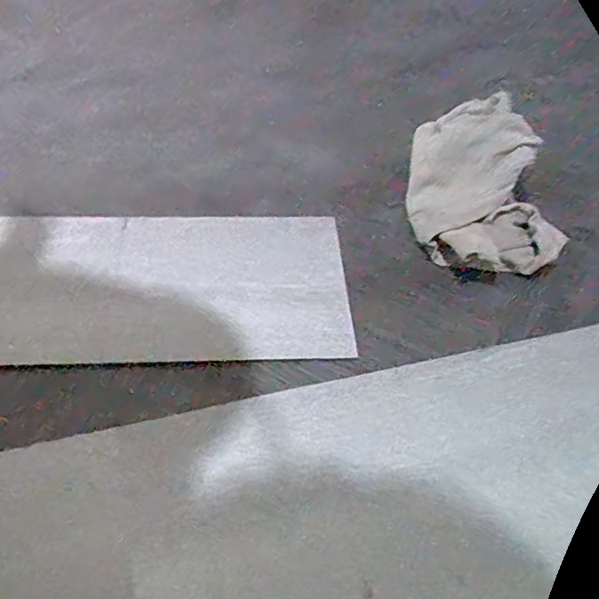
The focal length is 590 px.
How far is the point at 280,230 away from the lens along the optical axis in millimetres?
512

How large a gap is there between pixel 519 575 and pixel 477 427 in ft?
0.307

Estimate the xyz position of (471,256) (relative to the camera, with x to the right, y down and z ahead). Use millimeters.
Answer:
(139, -35, 478)

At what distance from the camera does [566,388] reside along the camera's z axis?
411mm

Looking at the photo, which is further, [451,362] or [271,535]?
[451,362]

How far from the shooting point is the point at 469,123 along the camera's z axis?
20.50 inches

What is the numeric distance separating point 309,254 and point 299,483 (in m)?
0.197

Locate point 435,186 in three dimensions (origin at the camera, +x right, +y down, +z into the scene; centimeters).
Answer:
(12.2, -10.1, 52.9)

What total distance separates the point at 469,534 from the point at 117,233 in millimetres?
346

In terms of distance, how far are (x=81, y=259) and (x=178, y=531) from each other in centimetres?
22.9

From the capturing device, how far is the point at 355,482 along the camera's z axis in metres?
0.377

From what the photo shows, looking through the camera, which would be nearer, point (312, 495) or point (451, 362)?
point (312, 495)

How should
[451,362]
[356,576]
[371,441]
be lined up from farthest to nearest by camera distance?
[451,362]
[371,441]
[356,576]

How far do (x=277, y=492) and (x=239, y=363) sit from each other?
0.318 ft

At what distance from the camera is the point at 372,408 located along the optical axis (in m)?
0.407

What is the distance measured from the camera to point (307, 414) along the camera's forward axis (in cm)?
40.0

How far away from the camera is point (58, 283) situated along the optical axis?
460 millimetres

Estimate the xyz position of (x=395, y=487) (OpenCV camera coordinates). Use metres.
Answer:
(0.061, 0.120, 0.377)

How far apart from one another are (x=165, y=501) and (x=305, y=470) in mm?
88

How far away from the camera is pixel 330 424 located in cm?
39.7

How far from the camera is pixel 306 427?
1.296ft

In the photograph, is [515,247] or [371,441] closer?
[371,441]

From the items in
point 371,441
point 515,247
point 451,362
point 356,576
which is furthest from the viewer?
point 515,247
